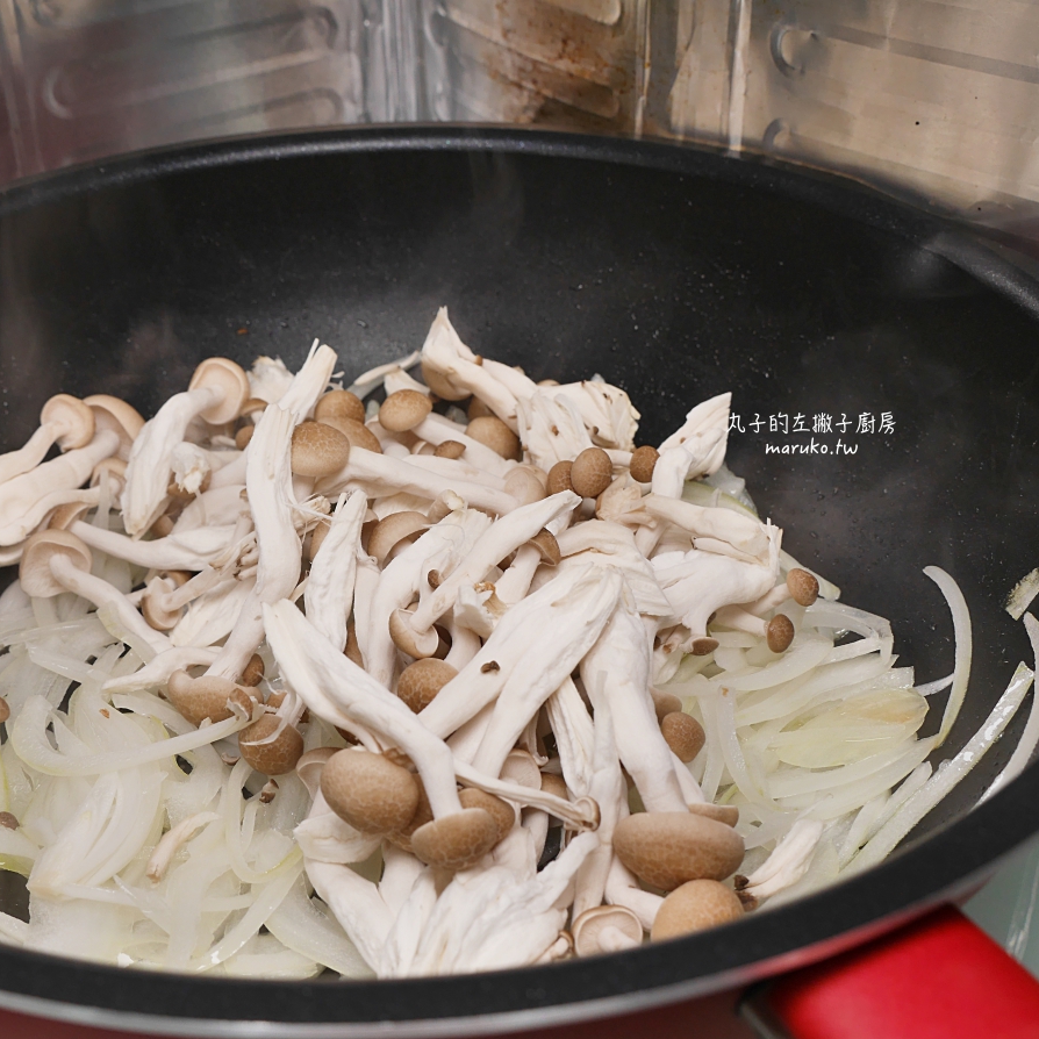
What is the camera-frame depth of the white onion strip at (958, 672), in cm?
32.9
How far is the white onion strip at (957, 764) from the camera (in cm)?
30.3
